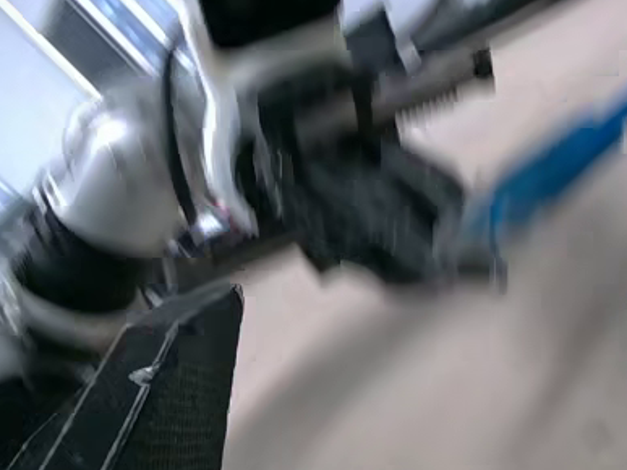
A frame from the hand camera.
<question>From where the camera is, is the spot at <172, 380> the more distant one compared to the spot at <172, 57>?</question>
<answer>No</answer>
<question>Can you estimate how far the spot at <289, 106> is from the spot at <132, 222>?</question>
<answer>Around 12.6 cm</answer>
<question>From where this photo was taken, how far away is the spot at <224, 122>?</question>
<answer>Around 19.8 cm</answer>
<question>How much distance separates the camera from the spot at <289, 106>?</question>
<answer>Around 18.2 cm</answer>
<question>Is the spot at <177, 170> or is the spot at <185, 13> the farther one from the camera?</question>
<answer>The spot at <177, 170></answer>
